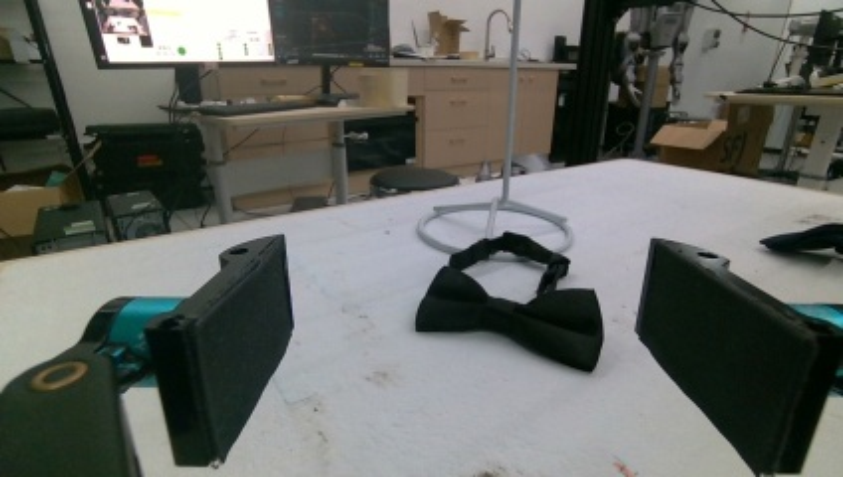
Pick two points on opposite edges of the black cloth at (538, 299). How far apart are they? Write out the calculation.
True size ≈ 9.3 cm
Edges: (436, 275), (599, 314)
Size in the image = √((599 − 436)² + (314 − 275)²) = 168 px
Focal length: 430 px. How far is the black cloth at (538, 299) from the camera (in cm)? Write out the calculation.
Depth = focal length × true size ÷ size in the image = 430 × 9.3 ÷ 168 = 23.8 cm
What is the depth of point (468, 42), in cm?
318.6
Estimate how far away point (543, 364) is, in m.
0.214
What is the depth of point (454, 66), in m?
2.884
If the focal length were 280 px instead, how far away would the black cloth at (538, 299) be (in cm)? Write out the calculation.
Depth = focal length × true size ÷ size in the image = 280 × 9.3 ÷ 168 = 15.5 cm
